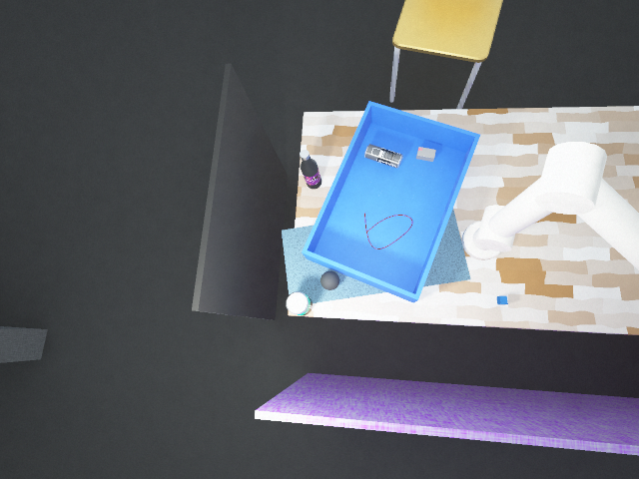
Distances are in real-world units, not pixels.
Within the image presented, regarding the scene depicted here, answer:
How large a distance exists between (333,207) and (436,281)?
44.9 cm

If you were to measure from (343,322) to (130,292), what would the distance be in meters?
1.213

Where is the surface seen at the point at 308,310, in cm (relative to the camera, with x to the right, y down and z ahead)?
(-3.8, 23.8, 123.0)

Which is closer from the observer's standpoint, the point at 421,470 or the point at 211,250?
the point at 211,250

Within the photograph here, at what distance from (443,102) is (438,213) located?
3.648ft

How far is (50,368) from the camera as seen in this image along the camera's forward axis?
2.034 m

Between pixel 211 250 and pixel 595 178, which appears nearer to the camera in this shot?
pixel 595 178

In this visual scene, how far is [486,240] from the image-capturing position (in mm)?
1089

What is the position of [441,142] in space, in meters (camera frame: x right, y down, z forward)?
(0.449, -0.357, 1.356)

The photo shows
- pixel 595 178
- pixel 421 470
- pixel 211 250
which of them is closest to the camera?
pixel 595 178

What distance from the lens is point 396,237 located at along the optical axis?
4.305ft

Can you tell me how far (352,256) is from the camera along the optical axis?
4.312 ft

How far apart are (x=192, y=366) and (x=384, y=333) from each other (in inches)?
40.16

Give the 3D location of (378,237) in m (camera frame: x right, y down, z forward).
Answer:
(0.212, -0.009, 1.320)

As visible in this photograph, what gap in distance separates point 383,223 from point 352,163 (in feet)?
0.853

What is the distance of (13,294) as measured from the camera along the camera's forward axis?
2171 millimetres

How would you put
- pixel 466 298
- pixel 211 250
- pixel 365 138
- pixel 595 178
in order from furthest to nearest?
pixel 365 138, pixel 466 298, pixel 211 250, pixel 595 178

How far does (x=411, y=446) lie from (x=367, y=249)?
1051 millimetres

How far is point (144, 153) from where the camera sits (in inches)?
90.37

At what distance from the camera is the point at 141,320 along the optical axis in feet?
6.681

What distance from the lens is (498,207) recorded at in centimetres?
108.8

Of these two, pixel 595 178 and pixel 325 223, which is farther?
pixel 325 223

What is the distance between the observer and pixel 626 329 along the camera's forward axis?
3.796ft
